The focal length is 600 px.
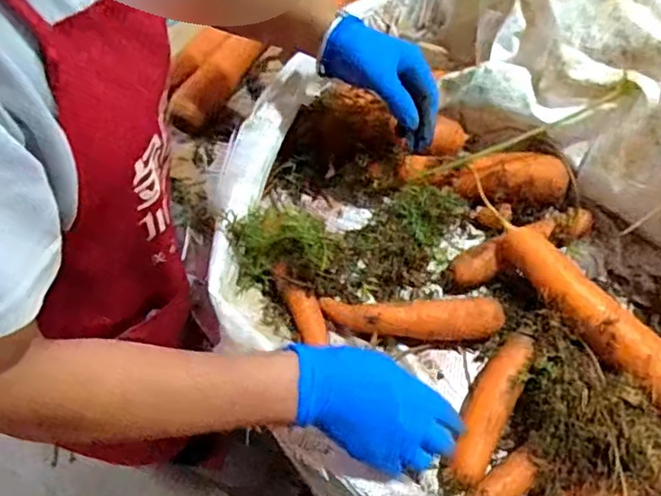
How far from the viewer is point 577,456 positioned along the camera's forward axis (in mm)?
459

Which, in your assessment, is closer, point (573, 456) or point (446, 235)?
point (573, 456)

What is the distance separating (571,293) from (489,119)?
7.88 inches

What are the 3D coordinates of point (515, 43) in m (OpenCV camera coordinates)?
(0.181, -0.198, 0.611)

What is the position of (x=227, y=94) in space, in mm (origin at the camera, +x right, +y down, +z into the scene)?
(-121, -178, 723)

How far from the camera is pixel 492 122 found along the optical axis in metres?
0.624

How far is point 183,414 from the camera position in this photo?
0.386m

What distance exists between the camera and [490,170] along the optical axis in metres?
0.601

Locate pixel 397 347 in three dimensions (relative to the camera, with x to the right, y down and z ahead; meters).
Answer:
(0.062, 0.093, 0.552)

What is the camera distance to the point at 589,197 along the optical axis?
598 mm

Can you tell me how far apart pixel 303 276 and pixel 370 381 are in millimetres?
162

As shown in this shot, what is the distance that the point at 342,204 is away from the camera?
63.9 centimetres

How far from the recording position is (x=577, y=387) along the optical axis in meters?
0.472

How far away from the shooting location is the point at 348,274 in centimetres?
58.7

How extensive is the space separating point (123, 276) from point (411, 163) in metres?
0.299

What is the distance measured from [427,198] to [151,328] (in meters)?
0.296

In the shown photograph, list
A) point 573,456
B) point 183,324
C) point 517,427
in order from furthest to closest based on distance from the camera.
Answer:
point 183,324
point 517,427
point 573,456

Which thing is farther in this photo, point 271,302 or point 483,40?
point 483,40

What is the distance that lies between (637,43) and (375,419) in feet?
1.295

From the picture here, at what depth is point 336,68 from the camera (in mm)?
550

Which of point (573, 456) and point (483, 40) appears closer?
point (573, 456)

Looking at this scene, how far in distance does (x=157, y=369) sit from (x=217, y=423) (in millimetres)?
59

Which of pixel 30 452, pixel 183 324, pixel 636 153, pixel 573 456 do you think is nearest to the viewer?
pixel 573 456
